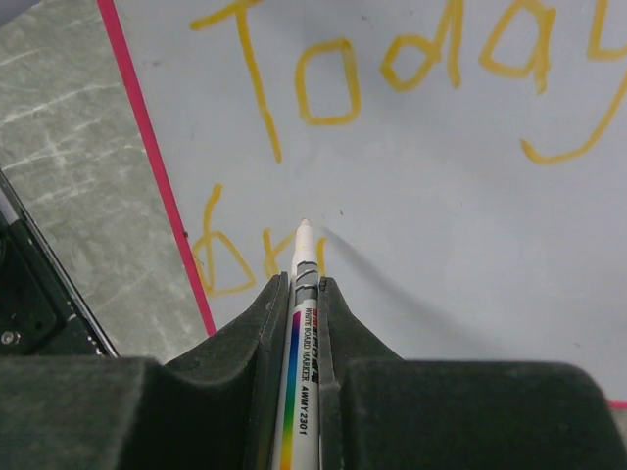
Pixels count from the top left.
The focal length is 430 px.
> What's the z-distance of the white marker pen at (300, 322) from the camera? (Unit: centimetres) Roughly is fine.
Roughly 12 cm.
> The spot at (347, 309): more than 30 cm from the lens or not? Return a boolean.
False
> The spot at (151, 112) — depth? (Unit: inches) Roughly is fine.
Maybe 7 in.
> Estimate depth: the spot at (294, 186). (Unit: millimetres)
About 195 mm from the camera.
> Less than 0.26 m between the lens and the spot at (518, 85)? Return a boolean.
True
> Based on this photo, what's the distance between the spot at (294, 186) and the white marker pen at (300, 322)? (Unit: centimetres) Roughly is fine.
It's about 9 cm.
